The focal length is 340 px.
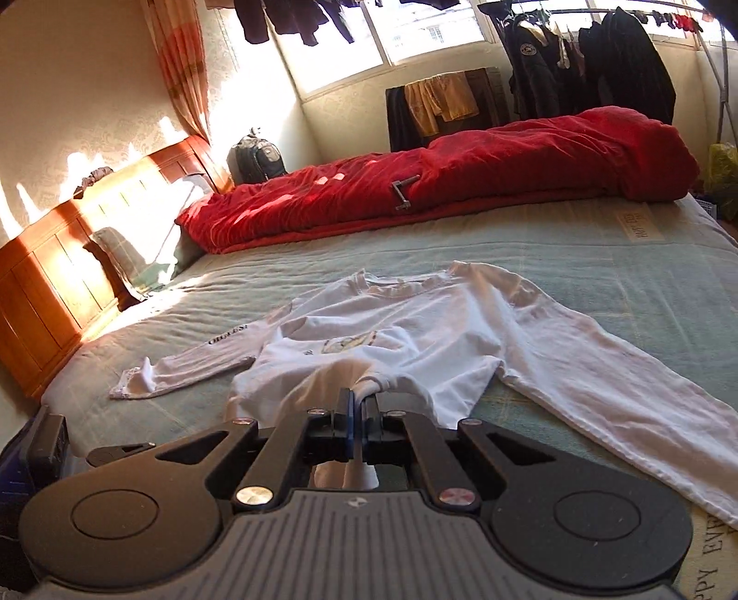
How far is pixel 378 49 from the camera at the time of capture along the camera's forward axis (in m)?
1.929

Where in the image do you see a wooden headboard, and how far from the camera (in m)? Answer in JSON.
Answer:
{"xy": [69, 259], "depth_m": 1.011}

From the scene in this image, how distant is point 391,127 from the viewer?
5.691 ft

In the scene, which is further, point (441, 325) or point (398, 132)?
point (398, 132)

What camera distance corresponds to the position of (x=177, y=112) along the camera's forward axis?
1459 millimetres

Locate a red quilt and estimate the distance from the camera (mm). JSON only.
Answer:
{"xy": [462, 180], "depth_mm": 734}

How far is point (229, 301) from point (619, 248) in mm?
853

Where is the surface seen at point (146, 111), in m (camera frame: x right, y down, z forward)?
(-1.103, -1.074, 1.295)

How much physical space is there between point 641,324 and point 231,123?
2.279 meters

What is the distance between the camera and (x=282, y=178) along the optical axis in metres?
1.434

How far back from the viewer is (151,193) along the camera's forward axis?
52.69 inches

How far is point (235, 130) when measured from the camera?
1.875m

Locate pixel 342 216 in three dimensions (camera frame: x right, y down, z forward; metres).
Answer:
(-0.043, -0.286, 0.940)

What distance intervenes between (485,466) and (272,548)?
4.9 centimetres

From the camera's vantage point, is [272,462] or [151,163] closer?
[272,462]

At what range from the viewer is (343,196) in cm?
93.8

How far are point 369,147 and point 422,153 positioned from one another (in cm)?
166.3

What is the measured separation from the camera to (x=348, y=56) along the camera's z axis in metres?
2.046
